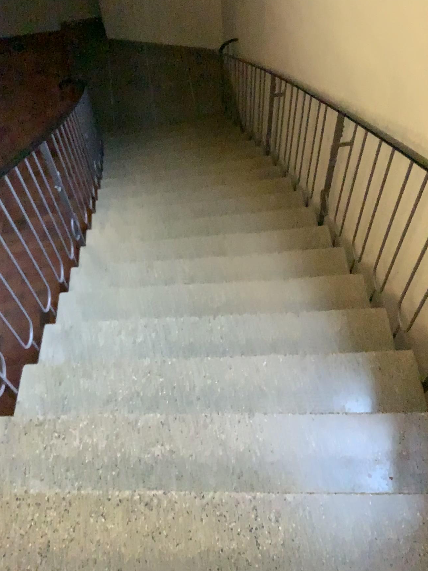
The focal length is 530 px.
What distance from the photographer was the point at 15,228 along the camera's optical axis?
225 centimetres

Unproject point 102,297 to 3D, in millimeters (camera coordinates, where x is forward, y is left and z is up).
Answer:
(2821, 598, -65)

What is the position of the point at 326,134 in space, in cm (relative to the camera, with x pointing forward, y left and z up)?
(334, -71, 95)

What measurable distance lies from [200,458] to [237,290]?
1.20 metres

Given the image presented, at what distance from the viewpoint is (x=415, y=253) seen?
2.37 metres

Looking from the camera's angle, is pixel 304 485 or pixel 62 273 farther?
pixel 62 273

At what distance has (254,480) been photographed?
5.45ft

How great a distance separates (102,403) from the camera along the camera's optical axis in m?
2.06

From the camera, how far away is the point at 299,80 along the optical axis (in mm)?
3912

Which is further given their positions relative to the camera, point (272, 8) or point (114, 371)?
point (272, 8)

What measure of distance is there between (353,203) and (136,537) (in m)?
2.09

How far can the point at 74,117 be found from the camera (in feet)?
12.4

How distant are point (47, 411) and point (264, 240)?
1841 mm

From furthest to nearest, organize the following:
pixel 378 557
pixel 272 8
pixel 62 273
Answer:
pixel 272 8
pixel 62 273
pixel 378 557

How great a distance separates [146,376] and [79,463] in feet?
1.63

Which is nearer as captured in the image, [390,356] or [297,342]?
[390,356]

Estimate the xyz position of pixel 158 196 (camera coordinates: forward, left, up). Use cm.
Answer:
(426, 45, 72)

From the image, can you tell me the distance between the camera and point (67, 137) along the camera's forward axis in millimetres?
3500

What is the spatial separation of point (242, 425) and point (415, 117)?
1.46 m

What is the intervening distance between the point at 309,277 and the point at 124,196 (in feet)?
6.53

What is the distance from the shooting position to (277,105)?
461 centimetres

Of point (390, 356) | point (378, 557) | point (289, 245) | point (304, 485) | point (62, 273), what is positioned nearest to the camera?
point (378, 557)

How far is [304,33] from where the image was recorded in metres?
3.63
